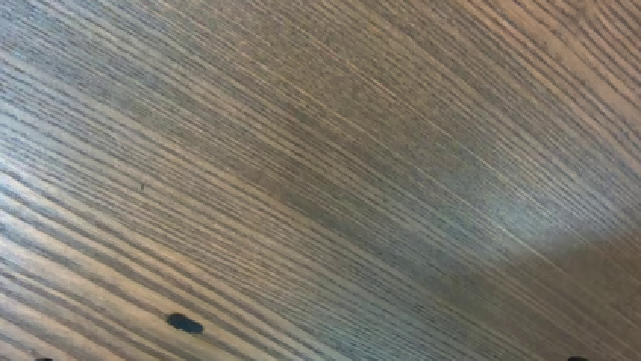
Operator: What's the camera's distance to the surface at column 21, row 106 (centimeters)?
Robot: 14.3 cm.
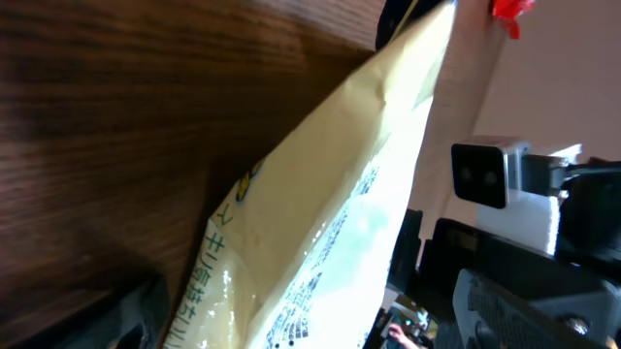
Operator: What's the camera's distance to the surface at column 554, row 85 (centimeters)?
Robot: 61.9 cm.
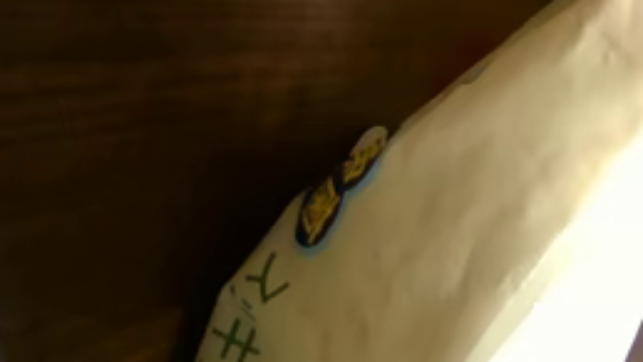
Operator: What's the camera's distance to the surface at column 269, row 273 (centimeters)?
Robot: 10.4 cm.
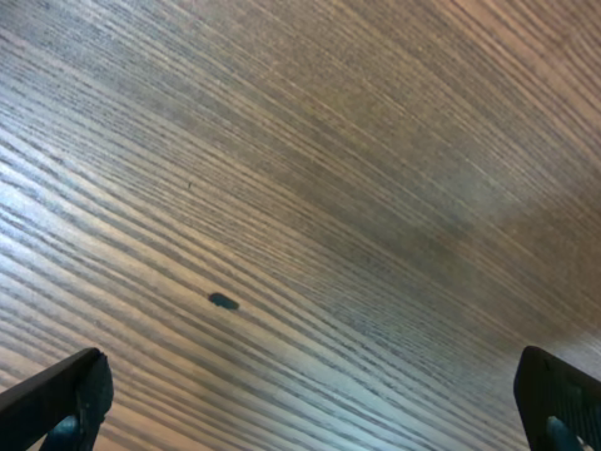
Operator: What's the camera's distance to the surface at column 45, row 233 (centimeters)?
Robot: 15.4 cm.
